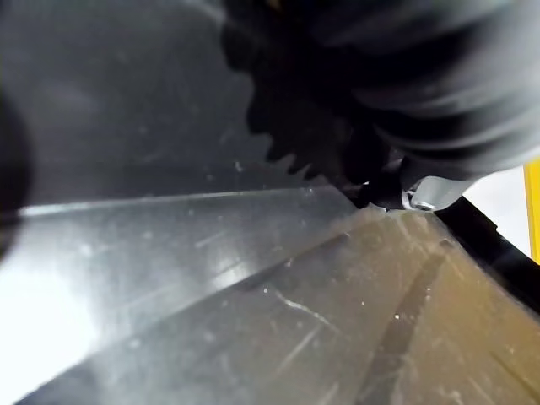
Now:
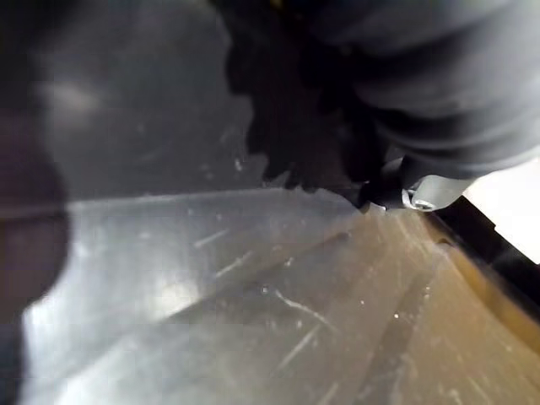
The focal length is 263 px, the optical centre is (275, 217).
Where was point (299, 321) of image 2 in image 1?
moved
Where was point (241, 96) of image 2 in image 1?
on the gripper
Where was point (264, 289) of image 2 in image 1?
moved
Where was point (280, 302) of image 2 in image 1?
moved
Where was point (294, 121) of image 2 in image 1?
on the gripper
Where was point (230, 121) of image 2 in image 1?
on the gripper
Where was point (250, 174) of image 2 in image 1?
on the gripper
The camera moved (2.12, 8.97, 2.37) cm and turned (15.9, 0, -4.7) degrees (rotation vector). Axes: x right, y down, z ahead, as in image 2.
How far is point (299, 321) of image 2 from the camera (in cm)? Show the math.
In image 1: it moved, so can't triangulate
Depth by eye ≈ 8.3 cm
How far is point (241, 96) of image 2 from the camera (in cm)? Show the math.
In image 1: it moves with the camera, so can't triangulate
Depth by eye ≈ 7.6 cm
